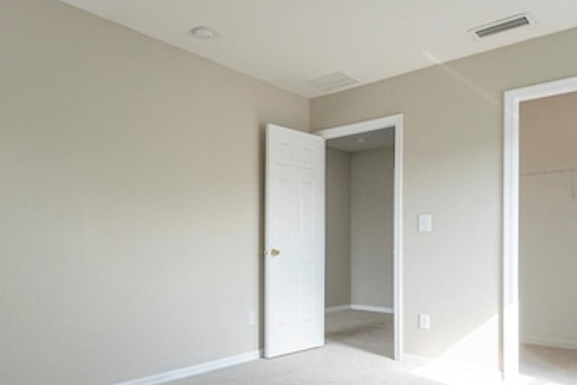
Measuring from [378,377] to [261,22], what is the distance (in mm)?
2817

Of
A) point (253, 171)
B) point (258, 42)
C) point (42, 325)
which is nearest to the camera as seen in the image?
point (42, 325)

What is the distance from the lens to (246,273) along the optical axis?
4.14 metres

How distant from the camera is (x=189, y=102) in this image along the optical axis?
3.74 meters

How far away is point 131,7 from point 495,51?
284 centimetres

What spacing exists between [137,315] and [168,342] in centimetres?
37

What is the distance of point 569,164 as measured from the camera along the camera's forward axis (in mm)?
4983

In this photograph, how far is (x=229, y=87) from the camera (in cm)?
413

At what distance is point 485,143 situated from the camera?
3.98 metres

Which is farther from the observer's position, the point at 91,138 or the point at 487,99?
the point at 487,99

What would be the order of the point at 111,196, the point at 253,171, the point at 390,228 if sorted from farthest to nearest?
the point at 390,228
the point at 253,171
the point at 111,196

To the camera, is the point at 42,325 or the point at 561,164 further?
the point at 561,164

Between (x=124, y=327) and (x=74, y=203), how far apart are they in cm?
95

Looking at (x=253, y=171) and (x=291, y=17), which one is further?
(x=253, y=171)

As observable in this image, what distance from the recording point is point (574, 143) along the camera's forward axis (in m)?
4.97

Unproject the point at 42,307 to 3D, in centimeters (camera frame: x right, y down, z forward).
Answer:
(-154, 71, 261)

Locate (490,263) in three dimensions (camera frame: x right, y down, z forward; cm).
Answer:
(155, 58, 386)

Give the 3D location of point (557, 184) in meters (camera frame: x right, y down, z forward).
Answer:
(2.61, -0.04, 5.04)

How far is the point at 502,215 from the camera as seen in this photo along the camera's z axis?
12.6ft

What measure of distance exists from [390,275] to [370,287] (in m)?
0.39

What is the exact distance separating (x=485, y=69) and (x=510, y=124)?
508mm

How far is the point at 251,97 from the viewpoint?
172 inches

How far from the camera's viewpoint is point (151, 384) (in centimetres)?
318
